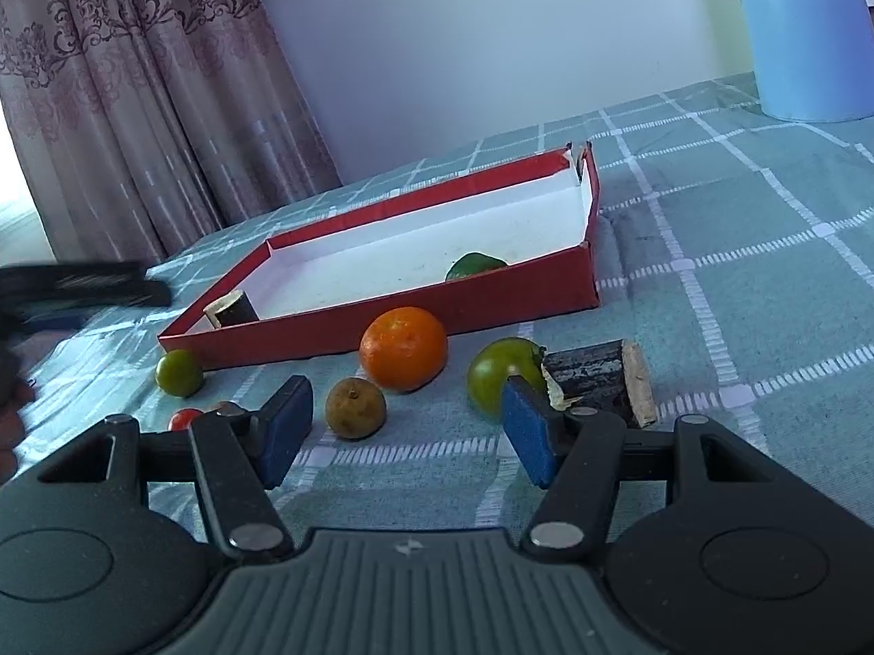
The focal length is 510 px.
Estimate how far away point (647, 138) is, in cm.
46.3
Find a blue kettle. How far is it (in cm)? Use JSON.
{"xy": [800, 3], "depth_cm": 30.8}
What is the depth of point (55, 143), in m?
0.936
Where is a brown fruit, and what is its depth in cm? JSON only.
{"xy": [355, 409], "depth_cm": 22.0}
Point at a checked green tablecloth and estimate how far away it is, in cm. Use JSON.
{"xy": [790, 301], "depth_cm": 18.4}
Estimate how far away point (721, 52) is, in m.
0.883
